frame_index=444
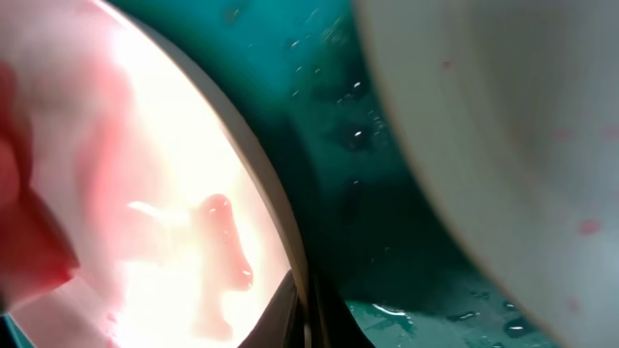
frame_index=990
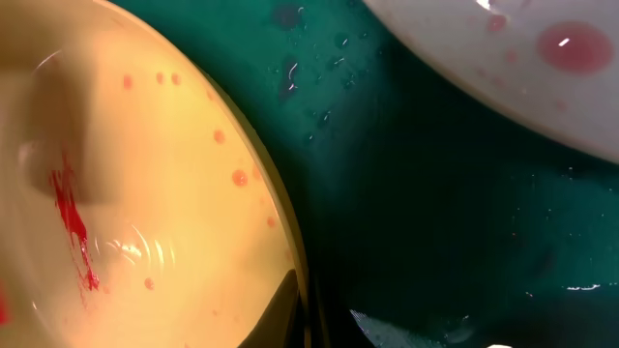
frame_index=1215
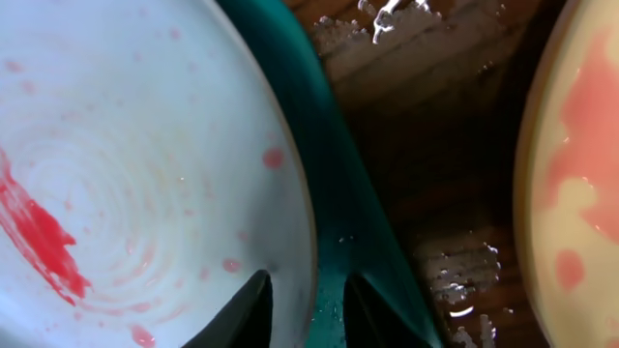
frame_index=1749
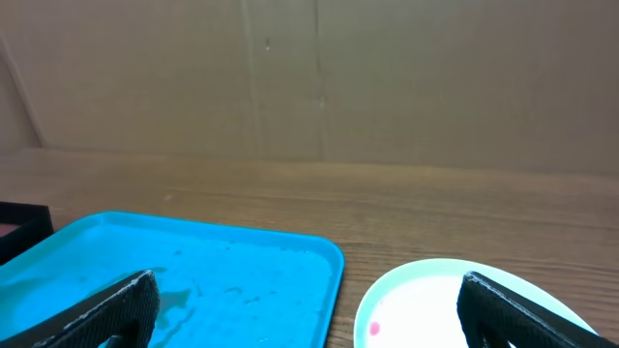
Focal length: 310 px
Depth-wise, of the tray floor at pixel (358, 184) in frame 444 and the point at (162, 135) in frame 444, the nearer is the tray floor at pixel (358, 184) in frame 444.
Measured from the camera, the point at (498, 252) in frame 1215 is 93 mm away.
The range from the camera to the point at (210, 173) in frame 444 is 104 mm.
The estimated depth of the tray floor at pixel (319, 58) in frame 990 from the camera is 86 mm.
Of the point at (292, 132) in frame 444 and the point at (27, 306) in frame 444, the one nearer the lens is the point at (292, 132) in frame 444.
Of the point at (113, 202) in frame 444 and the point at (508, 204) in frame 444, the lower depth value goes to the point at (508, 204) in frame 444.
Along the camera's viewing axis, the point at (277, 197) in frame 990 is 95 mm out.
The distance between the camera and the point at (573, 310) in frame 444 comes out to 72 mm.
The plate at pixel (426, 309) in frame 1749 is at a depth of 300 mm.
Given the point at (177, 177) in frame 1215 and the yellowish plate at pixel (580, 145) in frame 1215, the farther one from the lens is the point at (177, 177) in frame 1215.
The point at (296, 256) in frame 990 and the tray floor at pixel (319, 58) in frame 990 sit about 57 mm from each other.
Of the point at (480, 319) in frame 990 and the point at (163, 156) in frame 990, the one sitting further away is the point at (163, 156) in frame 990.
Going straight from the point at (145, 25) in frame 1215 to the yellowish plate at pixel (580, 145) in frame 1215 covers 117 mm.
